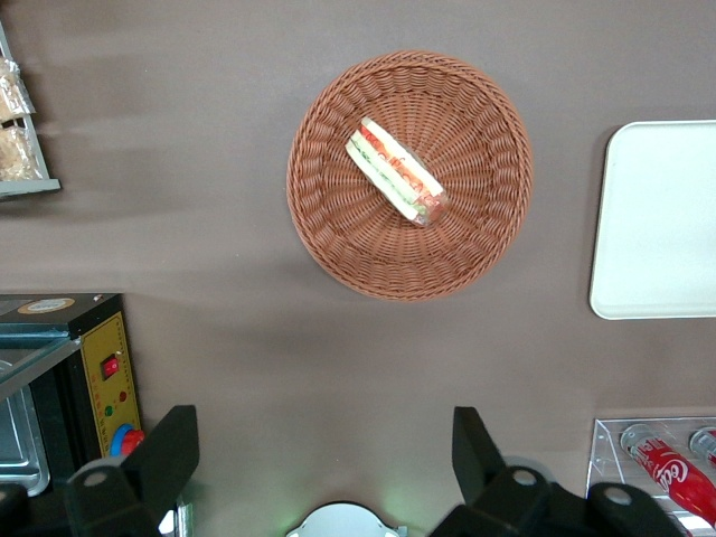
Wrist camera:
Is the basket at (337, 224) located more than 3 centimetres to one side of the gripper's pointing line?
yep
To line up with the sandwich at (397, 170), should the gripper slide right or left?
right
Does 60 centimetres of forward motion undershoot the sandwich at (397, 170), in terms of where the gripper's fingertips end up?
nope
